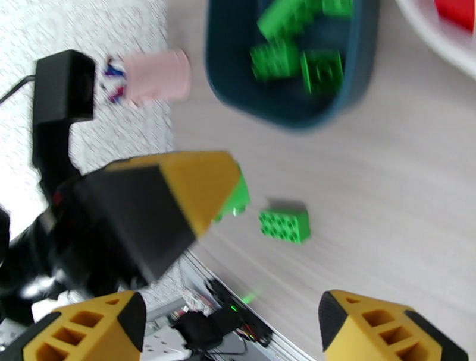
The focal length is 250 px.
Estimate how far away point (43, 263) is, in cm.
10.8
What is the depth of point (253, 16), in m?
0.227
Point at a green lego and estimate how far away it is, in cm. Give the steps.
Location: (288, 226)
Opposite edges: (283, 239), (285, 210)
Span in pixels = sqrt((285 - 283)^2 + (239 - 210)^2) = 29 px
Real span: about 3.4 cm
Depth = focal length * real span / span in pixels = 250 * 3.4 / 29 = 29.3 cm
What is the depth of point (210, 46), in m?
0.222
